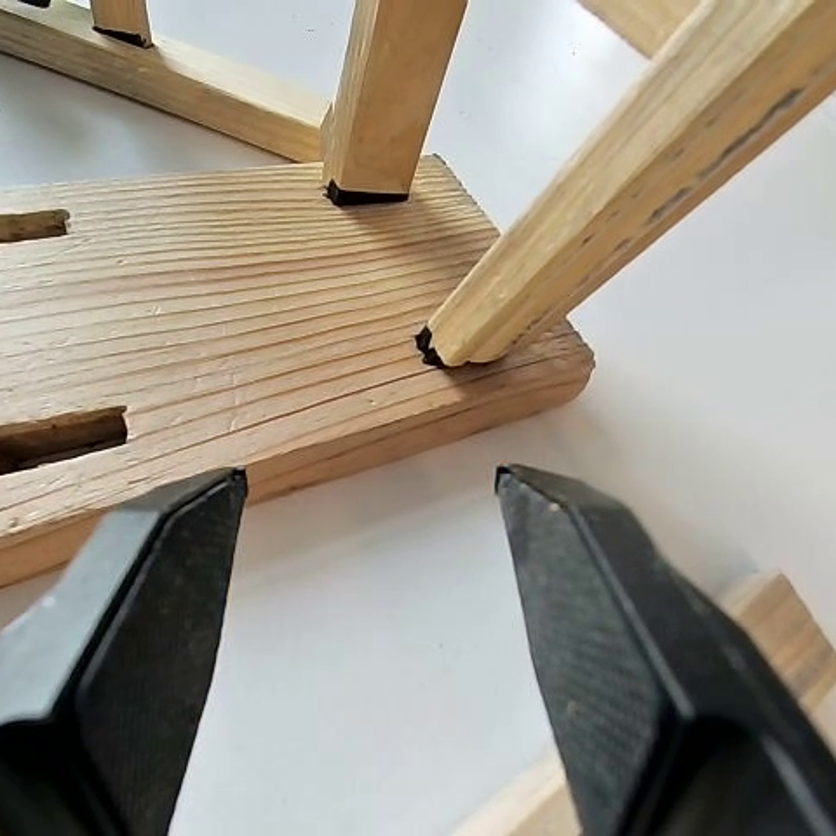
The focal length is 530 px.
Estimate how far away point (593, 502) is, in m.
0.076
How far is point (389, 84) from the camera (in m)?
0.179
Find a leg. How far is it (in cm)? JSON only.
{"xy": [742, 68], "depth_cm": 8.9}
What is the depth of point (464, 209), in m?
0.220
